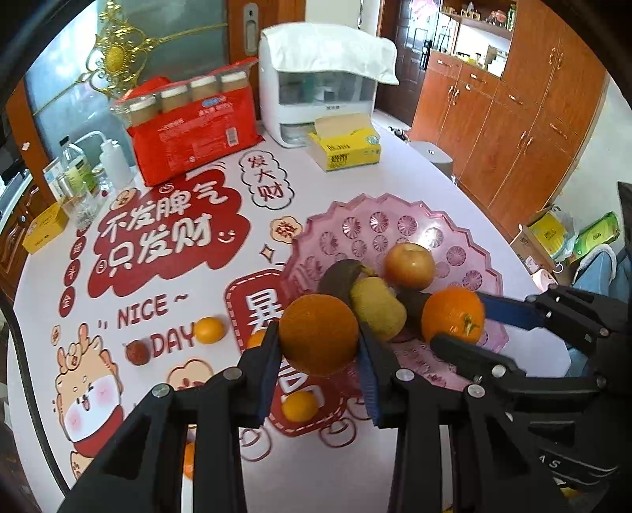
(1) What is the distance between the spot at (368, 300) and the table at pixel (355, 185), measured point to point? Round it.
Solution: 0.28 meters
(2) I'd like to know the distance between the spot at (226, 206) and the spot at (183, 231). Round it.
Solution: 0.09 meters
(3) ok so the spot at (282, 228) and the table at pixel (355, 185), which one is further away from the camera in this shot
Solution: the table at pixel (355, 185)
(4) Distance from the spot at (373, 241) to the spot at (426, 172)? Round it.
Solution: 0.31 meters
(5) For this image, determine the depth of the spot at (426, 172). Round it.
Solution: 0.49 meters
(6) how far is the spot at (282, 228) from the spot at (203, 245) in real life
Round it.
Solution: 0.13 meters
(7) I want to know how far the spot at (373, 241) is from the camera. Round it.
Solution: 0.33 meters
